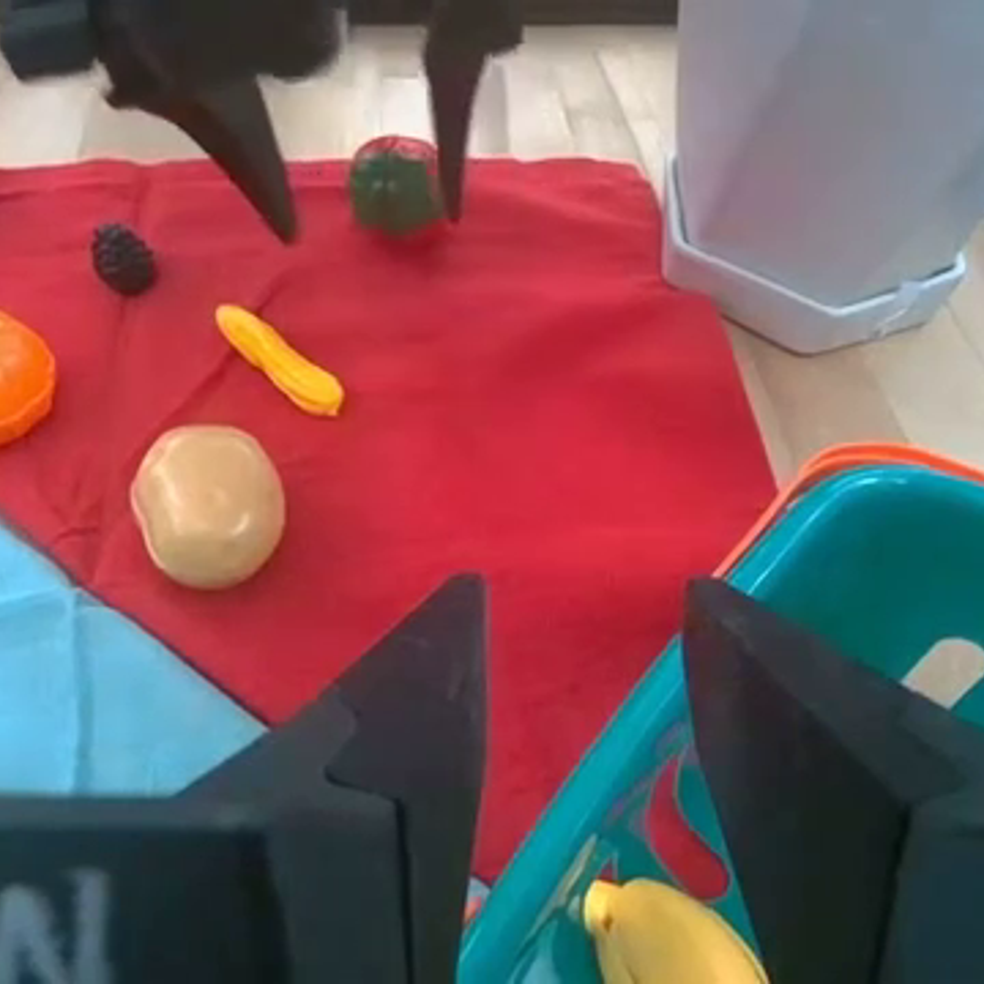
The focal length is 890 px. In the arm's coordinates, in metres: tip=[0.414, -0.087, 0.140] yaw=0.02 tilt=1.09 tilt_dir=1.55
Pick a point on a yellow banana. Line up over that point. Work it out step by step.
Yellow banana: pixel (671, 938)
Where the gripper would land: (535, 788)
Offset right in the picture: about 0.038 m
Offset up in the picture: about -0.004 m
Picture right, in the arm's axes = (cos(yaw), sin(yaw)) = (cos(0.02), sin(0.02)) = (1.000, 0.020)
Picture up, in the arm's axes = (-sin(yaw), cos(yaw)) = (-0.020, 1.000)
Move = offset right * picture right + offset up * picture up = 0.038 * (1.000, 0.020) + (-0.004) * (-0.020, 1.000) = (0.038, -0.003) m
Target = tip + move = (0.414, -0.087) + (0.038, -0.003) = (0.452, -0.090) m
Length of the move = sqrt(0.038^2 + (-0.003)^2) = 0.038 m
Lined up before the move (within 0.02 m)? 0.038 >= 0.02, so no
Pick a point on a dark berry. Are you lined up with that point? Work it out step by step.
Dark berry: pixel (121, 258)
Where the gripper would land: (535, 788)
Offset right in the picture: about -0.145 m
Offset up in the picture: about 0.233 m
Picture right, in the arm's axes = (cos(yaw), sin(yaw)) = (cos(0.02), sin(0.02)) = (1.000, 0.020)
Picture up, in the arm's axes = (-sin(yaw), cos(yaw)) = (-0.020, 1.000)
Move = offset right * picture right + offset up * picture up = -0.145 * (1.000, 0.020) + 0.233 * (-0.020, 1.000) = (-0.150, 0.230) m
Target = tip + move = (0.414, -0.087) + (-0.150, 0.230) = (0.264, 0.143) m
Length of the move = sqrt((-0.150)^2 + 0.230^2) = 0.275 m
Lined up (within 0.02 m)? 0.275 >= 0.02, so no
